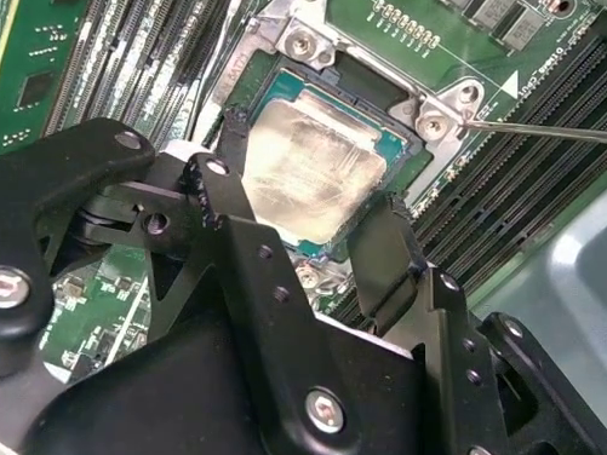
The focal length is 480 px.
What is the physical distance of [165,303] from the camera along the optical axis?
0.10 m

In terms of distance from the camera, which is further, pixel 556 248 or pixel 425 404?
pixel 556 248

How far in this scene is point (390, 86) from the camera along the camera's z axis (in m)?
0.14

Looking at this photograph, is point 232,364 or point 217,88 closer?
point 232,364

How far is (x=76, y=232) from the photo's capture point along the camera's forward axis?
9.3 cm

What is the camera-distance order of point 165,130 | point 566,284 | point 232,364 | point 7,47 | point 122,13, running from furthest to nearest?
1. point 566,284
2. point 165,130
3. point 122,13
4. point 7,47
5. point 232,364

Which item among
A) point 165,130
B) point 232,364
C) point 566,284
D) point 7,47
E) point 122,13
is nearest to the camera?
point 232,364

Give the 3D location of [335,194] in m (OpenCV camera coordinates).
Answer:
(0.010, -0.011, 0.154)

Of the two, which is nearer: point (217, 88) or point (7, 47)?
point (7, 47)

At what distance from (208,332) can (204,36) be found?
0.301ft

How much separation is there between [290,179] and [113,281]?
85 mm

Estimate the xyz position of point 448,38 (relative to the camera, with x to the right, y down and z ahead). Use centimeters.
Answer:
(4.1, -5.3, 13.5)

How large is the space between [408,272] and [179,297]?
58mm

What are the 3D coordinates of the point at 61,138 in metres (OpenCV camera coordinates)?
(-0.047, -0.017, 0.090)

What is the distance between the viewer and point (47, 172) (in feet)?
0.26

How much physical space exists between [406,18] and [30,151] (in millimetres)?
101

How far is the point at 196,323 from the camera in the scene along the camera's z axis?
7.4cm

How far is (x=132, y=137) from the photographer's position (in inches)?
4.06

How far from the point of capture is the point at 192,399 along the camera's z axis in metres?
0.06

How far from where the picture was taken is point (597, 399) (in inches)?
5.58

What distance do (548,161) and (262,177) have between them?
92 millimetres

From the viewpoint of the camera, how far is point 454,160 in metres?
0.16
